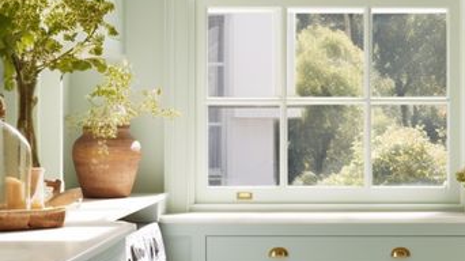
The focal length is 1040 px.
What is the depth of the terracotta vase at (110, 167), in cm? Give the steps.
Endpoints: (118, 128), (118, 198)
Physical size ≈ 27.4 cm
Size in pixels = 198 − 128 = 70 px
Distance from the camera = focal length × physical size ÷ size in pixels = 1040 × 27.4 ÷ 70 = 407.1 cm
